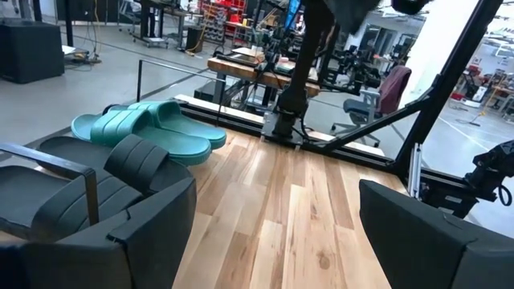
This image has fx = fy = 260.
**Question:** Should someone behind the camera, looking the same way, grab the teal slide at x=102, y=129 with their left or right hand to avoid reaching across their body?
**Answer:** Left.

**Question:** Reading the camera's view from left to right, is the gripper reached after the teal slide?
**Answer:** Yes.

